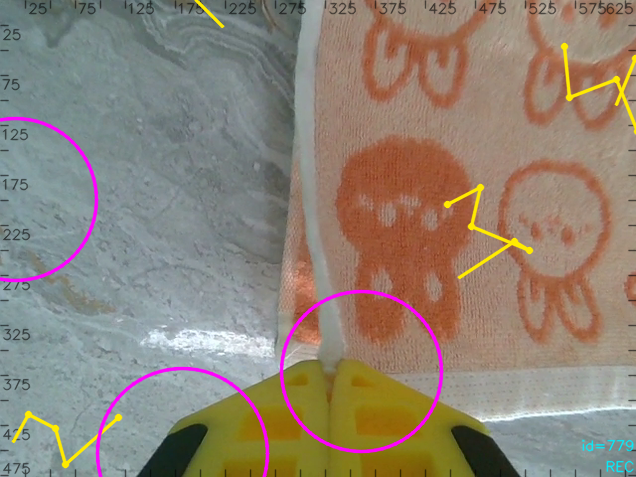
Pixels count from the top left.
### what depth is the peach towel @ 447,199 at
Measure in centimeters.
13.6 cm

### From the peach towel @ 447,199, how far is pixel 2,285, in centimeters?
15.7 cm

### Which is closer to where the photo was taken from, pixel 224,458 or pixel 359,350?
Pixel 224,458

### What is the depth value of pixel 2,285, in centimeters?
13.3 cm

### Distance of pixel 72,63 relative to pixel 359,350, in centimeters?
13.2 cm

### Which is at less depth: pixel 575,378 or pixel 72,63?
Pixel 72,63

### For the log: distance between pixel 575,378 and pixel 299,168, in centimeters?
13.2 cm

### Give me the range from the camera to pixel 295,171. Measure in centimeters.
13.7 cm

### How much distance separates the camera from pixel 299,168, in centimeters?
13.5 cm

